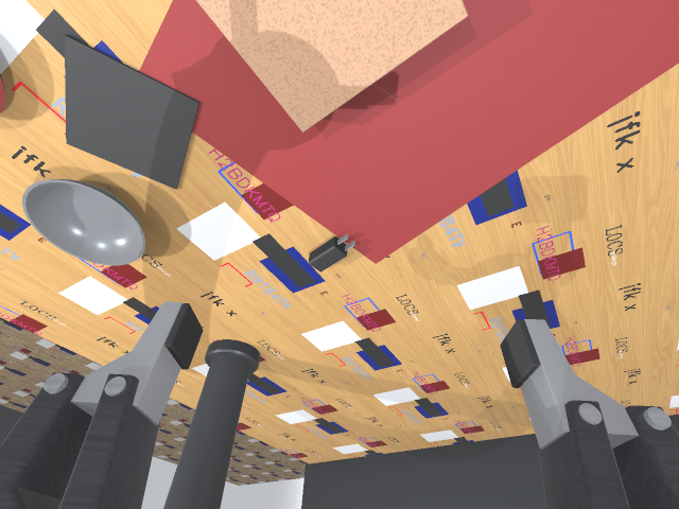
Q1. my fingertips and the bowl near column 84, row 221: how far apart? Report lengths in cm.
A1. roughly 41.2 cm

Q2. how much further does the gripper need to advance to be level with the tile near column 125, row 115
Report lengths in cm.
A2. roughly 23.0 cm

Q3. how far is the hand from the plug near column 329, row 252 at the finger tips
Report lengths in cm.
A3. roughly 28.4 cm

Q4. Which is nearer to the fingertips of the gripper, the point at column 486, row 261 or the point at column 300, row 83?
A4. the point at column 300, row 83

